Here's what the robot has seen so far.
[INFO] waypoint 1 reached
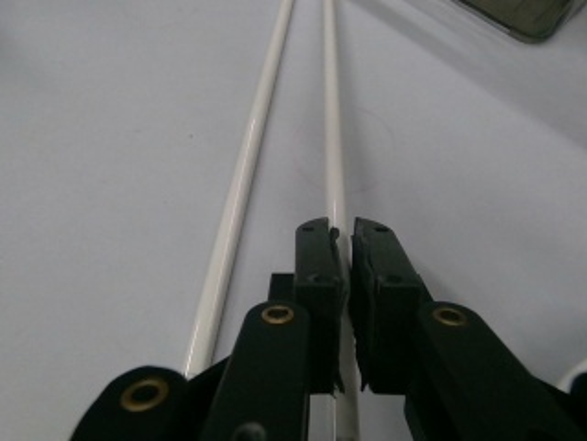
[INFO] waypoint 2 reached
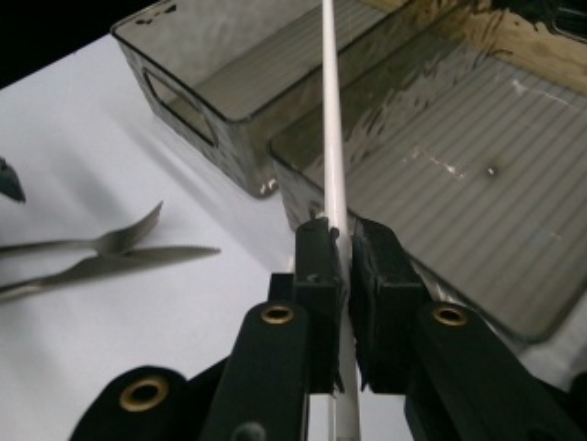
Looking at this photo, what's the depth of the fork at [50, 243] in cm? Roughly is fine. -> 29
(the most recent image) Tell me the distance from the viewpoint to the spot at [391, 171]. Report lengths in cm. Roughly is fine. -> 28
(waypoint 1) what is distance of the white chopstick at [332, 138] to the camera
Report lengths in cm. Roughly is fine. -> 15
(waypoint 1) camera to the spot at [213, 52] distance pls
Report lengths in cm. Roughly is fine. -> 17
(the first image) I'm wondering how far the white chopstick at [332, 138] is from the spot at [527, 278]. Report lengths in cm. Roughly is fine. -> 8
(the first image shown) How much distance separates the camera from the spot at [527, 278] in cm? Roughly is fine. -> 13
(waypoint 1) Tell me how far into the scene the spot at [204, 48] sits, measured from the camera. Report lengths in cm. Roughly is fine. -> 17
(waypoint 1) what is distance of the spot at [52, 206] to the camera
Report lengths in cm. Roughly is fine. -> 15
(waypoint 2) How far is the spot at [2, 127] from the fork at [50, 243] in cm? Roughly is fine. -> 16
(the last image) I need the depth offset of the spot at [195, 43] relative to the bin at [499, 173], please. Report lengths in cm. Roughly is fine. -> 8
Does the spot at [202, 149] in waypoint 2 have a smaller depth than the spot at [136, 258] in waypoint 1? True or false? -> false
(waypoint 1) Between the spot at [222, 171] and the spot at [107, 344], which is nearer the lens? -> spot at [107, 344]
